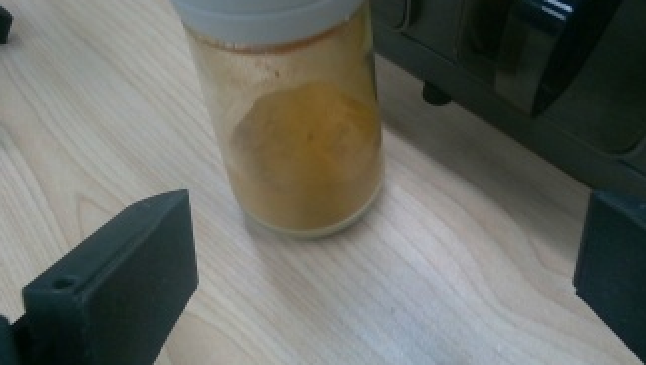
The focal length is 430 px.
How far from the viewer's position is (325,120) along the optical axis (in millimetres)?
134

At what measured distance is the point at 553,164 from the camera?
0.185 metres

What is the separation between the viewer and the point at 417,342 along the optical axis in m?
0.152

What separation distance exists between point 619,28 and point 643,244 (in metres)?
0.077

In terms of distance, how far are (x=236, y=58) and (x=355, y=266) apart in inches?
3.68

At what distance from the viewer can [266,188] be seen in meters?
0.154

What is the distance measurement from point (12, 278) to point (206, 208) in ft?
0.269

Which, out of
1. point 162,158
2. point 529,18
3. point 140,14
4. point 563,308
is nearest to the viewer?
point 529,18

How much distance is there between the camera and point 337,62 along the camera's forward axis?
0.122 meters

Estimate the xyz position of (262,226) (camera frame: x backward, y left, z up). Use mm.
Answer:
(-187, 26, -19)

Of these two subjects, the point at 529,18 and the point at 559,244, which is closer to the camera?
the point at 529,18

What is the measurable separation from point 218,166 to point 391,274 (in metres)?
0.096

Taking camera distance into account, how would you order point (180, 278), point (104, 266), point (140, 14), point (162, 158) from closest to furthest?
1. point (104, 266)
2. point (180, 278)
3. point (162, 158)
4. point (140, 14)

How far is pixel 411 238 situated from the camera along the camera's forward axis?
17.6 cm

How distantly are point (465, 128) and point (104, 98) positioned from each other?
0.195m

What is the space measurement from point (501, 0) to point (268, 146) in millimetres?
95

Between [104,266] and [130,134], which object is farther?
[130,134]

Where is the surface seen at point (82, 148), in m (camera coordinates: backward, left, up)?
(-0.225, 0.121, 0.017)

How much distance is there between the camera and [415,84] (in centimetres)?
22.6

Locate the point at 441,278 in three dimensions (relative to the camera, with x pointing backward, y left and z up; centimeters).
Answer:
(-16.5, -4.6, -3.7)

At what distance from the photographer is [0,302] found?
17.9 cm

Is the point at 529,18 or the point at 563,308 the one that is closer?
the point at 529,18

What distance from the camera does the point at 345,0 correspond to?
110 mm
